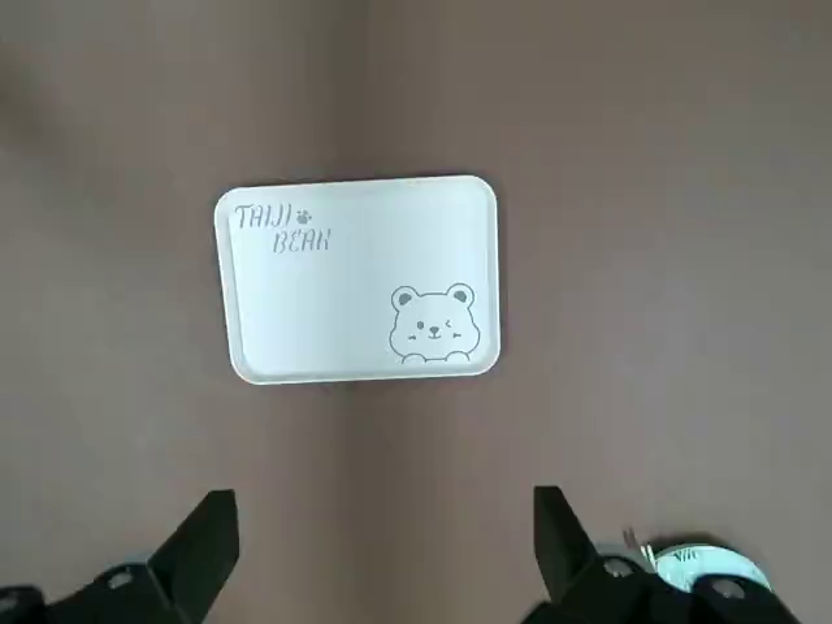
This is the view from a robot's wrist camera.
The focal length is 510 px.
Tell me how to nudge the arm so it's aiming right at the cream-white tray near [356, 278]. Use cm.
Left: 6.1 cm and up: 4.6 cm
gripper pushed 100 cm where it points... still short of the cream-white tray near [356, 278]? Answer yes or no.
No
